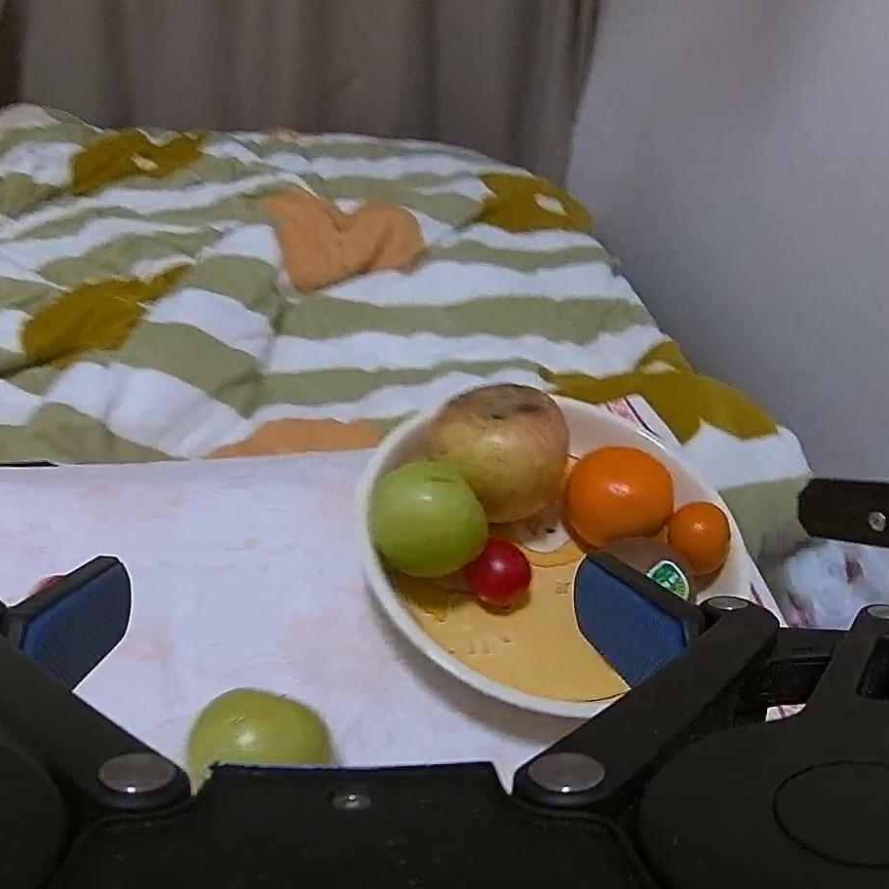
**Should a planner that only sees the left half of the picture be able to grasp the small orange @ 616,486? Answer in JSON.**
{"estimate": "no"}

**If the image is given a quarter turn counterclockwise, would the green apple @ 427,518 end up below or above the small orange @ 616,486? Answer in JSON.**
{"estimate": "below"}

